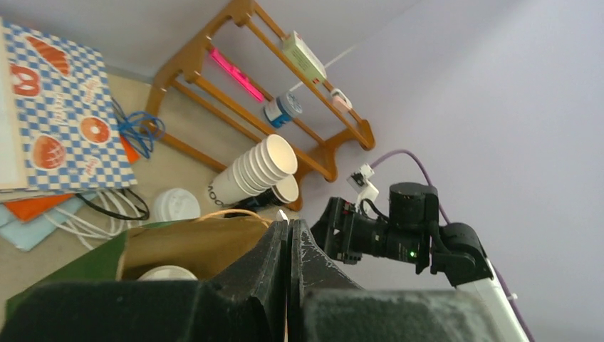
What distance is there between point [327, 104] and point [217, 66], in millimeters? Around 257 millimeters, point to point.
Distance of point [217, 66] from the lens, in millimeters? That's 666 millimeters.
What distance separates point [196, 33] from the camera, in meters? 0.637 meters.
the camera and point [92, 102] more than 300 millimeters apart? Yes.
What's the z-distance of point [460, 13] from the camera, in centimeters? Maybe 77.3 centimeters.
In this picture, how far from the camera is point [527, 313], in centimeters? Roughly 66.5 centimeters.
